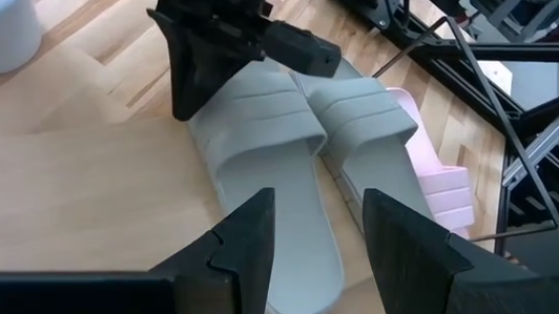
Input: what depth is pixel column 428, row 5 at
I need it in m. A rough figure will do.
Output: Approx. 0.60 metres
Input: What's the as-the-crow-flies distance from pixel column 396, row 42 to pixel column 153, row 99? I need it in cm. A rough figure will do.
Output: Approx. 39 centimetres
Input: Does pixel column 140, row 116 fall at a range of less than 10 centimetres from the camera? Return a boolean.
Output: False
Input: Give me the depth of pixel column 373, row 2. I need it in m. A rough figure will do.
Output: Approx. 0.52 metres
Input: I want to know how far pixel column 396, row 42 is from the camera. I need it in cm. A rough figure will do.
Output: Approx. 54 centimetres
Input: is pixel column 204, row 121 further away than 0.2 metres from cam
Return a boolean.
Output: True
